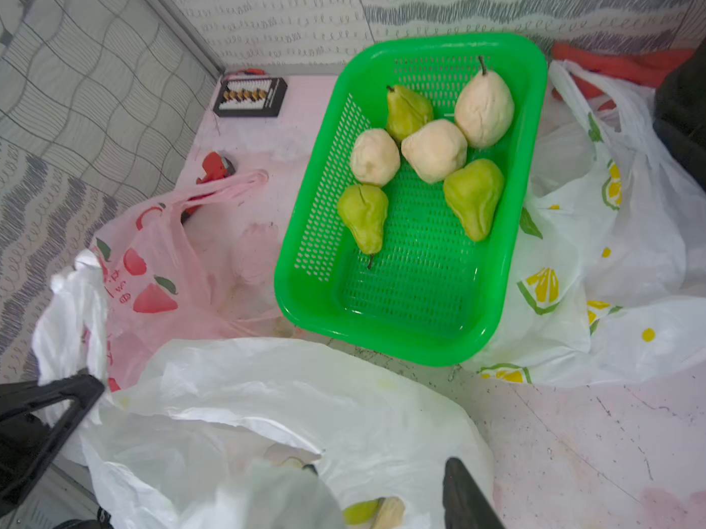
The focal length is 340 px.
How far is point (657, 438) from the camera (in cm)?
33.8
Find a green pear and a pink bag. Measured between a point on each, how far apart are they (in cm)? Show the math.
Green pear: at (410, 108), depth ≈ 45.3 cm
Pink bag: at (161, 288), depth ≈ 45.9 cm
Gap in the image plane ≈ 40.5 cm
Depth gap = 45.9 − 45.3 = 0.6 cm
Distance = √(gap in the image plane² + depth gap²) = √(40.5² + 0.6²) = 40.5 cm
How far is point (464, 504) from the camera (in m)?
0.077
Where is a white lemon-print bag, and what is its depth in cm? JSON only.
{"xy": [625, 292], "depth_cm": 33.6}
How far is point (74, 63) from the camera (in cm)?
53.4
